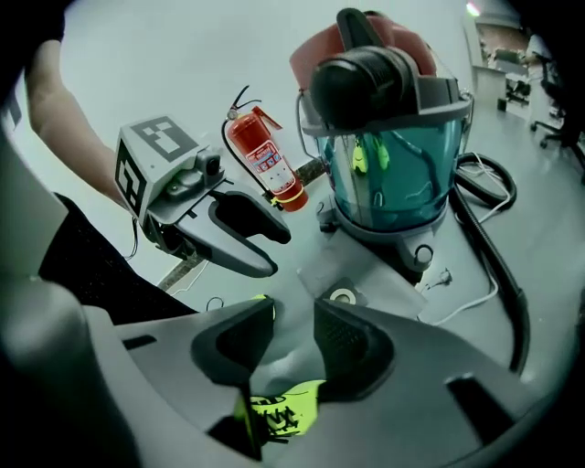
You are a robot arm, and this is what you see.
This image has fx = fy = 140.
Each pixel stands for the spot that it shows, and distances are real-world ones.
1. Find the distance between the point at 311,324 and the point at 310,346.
About 5.6 centimetres apart.
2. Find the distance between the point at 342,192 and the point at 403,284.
About 26.3 centimetres apart.
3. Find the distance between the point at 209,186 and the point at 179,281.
About 100.6 centimetres apart.
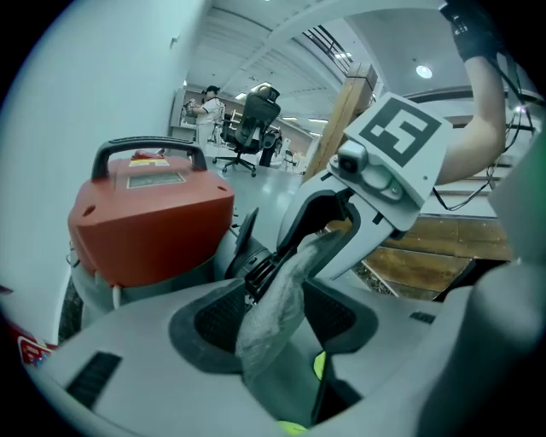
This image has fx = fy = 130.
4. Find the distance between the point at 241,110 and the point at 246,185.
About 597.7 centimetres apart.
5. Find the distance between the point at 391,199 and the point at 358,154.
About 4.7 centimetres apart.
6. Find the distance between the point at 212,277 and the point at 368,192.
About 18.9 centimetres apart.
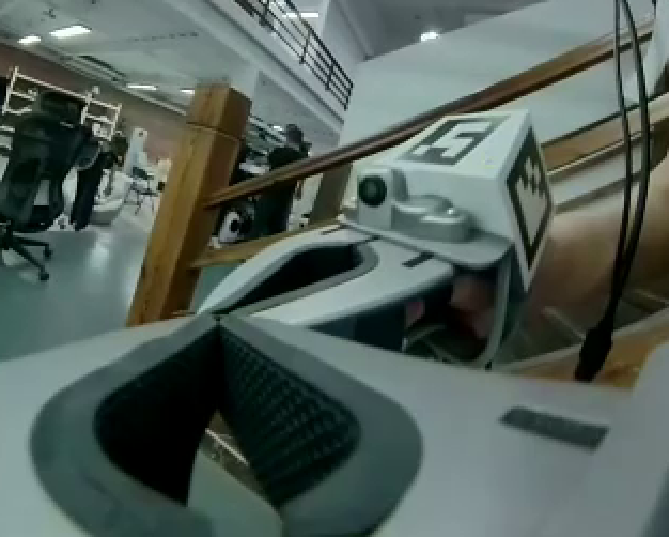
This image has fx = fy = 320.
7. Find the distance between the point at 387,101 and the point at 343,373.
About 241.2 centimetres apart.
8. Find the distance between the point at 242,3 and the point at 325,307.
About 438.0 centimetres apart.
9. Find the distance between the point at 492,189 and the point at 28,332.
About 178.3 centimetres apart.
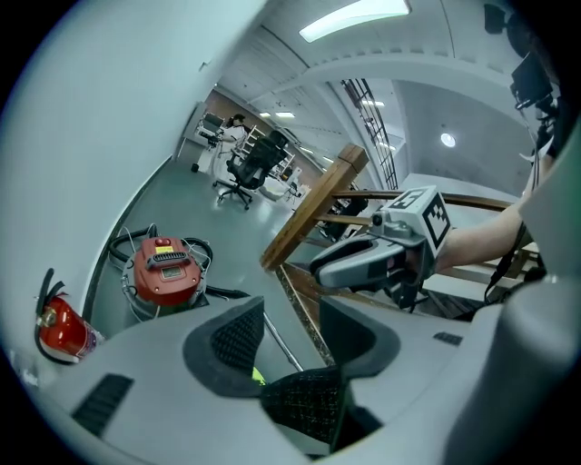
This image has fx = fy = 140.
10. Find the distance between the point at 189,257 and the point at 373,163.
About 483.2 centimetres apart.
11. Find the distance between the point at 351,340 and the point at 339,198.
About 100.8 centimetres apart.
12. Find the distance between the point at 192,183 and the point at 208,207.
About 58.8 centimetres apart.
